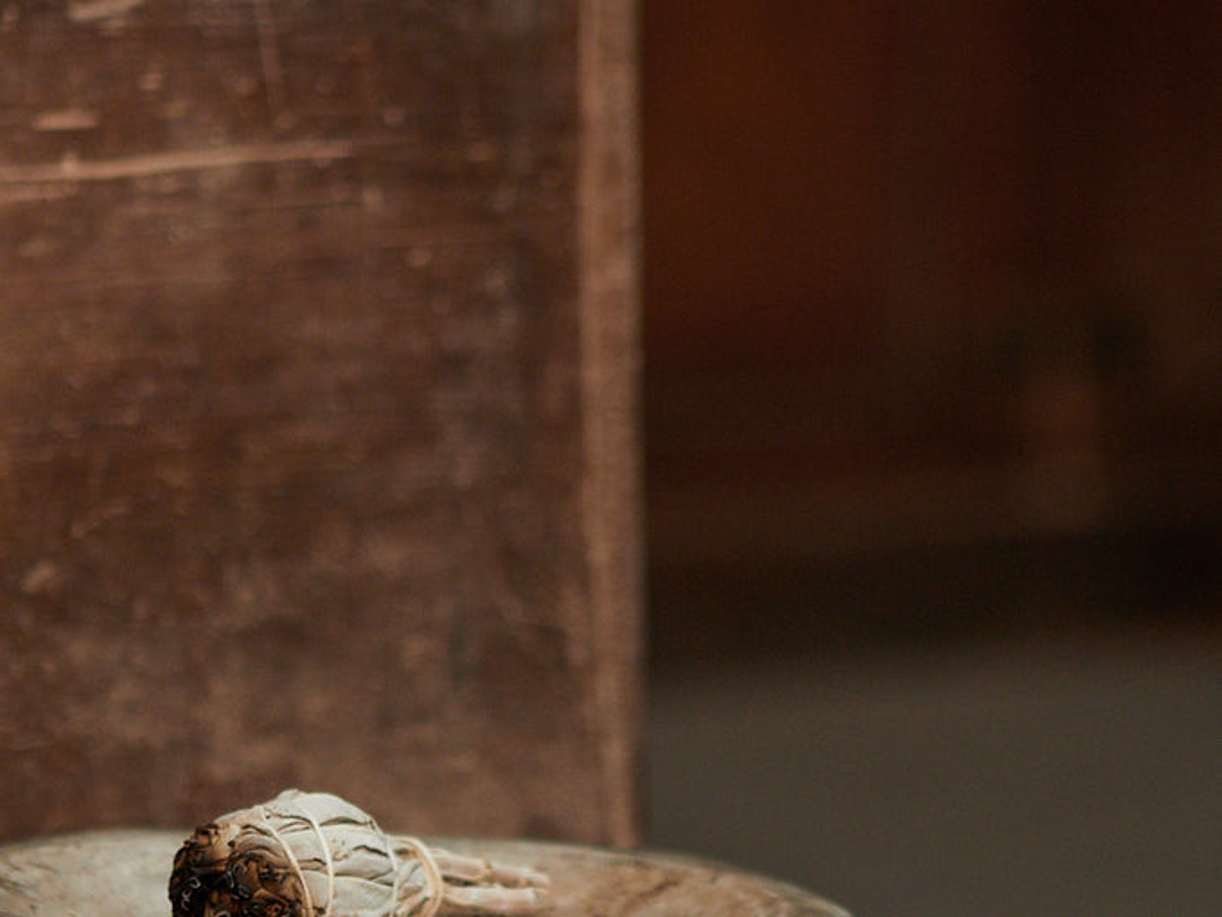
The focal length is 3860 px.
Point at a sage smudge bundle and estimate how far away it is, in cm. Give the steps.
Location: (338, 880)
Edges: (175, 867), (541, 896)
Size in pixels = √((541 − 175)² + (896 − 867)²) = 367 px
Actual size ≈ 9.6 cm
Distance = focal length × actual size ÷ size in pixels = 3860 × 9.6 ÷ 367 = 101.0 cm
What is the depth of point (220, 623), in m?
1.289
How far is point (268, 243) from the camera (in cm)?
127.8
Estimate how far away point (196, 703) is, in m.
1.291
